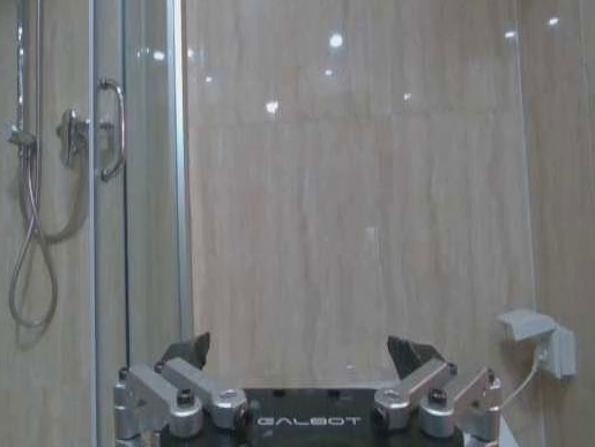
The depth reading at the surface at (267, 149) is 117.8 cm.
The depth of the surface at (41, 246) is 111.0 cm.
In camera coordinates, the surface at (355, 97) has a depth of 119.2 cm.
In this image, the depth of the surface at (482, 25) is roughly 122.0 cm.
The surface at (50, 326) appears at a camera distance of 109.5 cm.
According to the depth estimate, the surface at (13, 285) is 110.0 cm from the camera.
